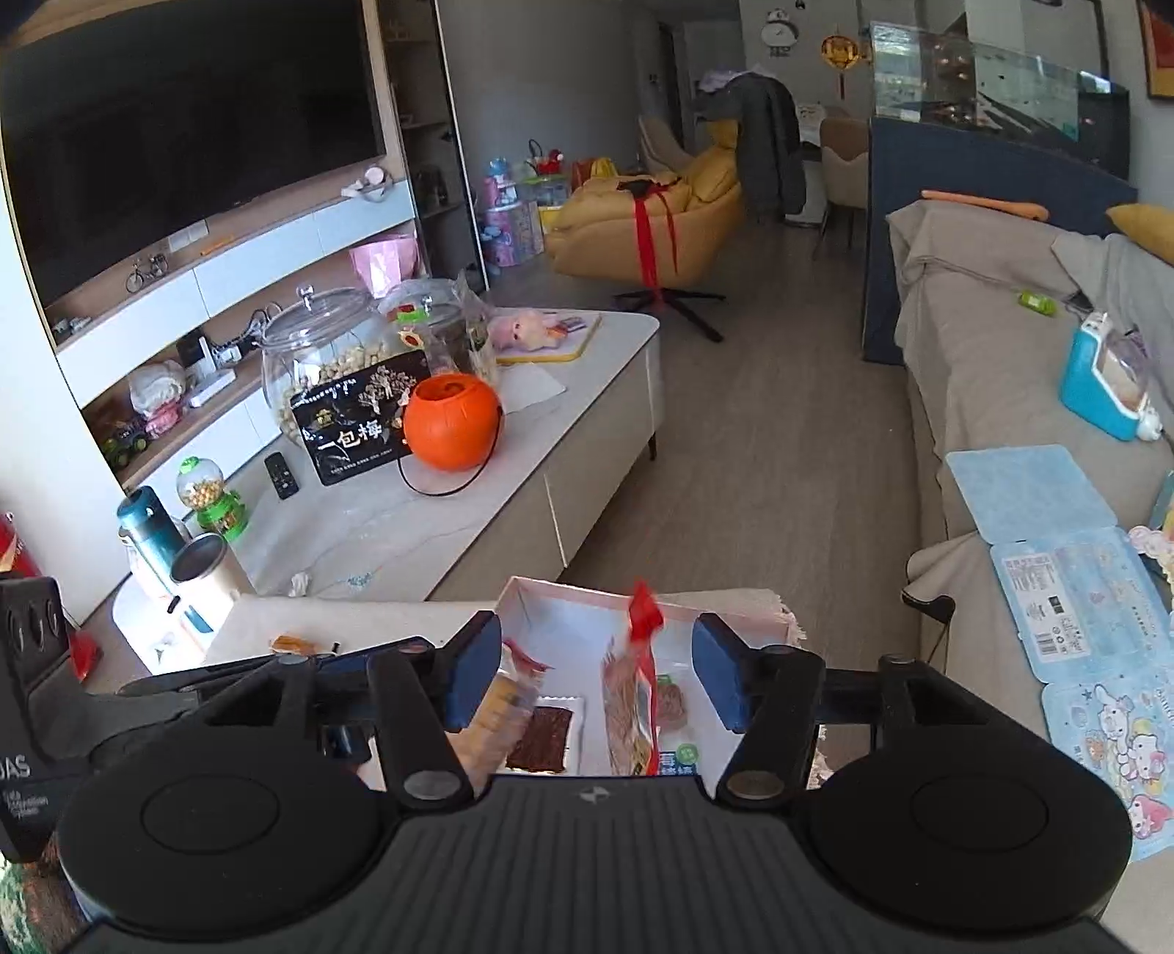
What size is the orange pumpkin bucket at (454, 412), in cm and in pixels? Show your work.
Real size ~ 14.4 cm
Edge pixels: (441, 470), (460, 374)
Size in pixels = sqrt((460 - 441)**2 + (470 - 374)**2) = 98 px
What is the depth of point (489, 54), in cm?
247.0
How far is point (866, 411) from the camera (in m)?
1.518
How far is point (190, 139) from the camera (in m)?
1.188
